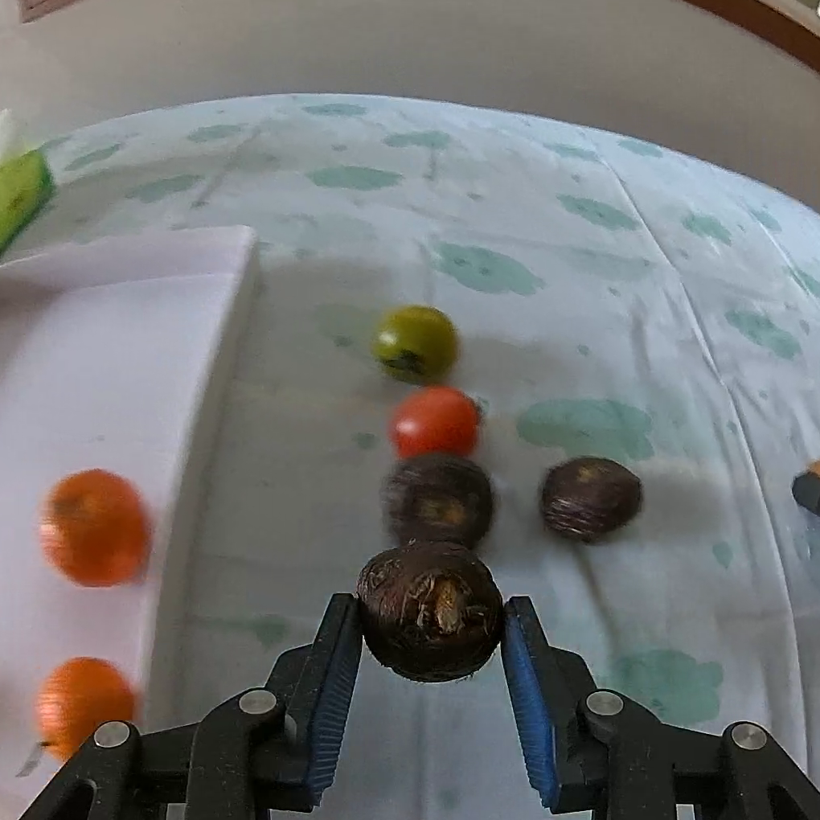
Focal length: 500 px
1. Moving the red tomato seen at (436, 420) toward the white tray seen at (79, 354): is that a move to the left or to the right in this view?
left
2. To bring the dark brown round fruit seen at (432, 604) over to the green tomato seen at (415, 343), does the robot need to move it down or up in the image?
up
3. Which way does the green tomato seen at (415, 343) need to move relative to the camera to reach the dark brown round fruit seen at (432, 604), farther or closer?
closer
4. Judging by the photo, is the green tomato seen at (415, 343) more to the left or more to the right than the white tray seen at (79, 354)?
right
